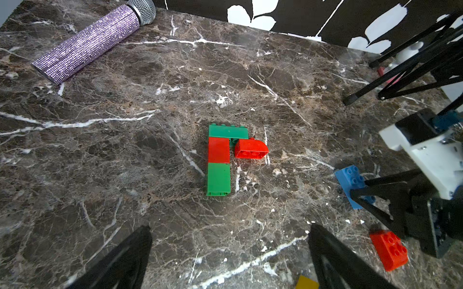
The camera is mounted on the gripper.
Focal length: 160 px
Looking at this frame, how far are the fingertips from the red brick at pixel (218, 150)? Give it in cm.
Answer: About 14.9 centimetres
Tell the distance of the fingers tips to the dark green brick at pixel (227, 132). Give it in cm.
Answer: About 17.2 centimetres
